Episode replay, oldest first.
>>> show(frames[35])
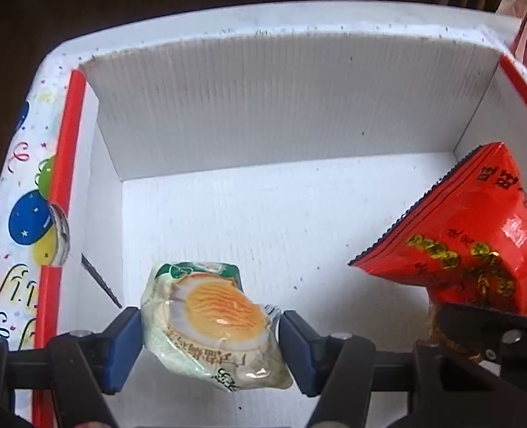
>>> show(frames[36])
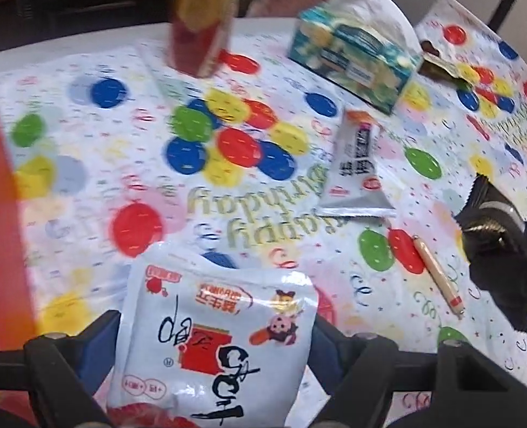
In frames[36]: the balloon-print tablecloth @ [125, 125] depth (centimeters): 37.5
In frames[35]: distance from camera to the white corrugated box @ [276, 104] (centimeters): 25.4
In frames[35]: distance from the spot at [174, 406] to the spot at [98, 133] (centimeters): 17.2
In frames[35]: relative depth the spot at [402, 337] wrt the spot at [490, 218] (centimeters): 8.2
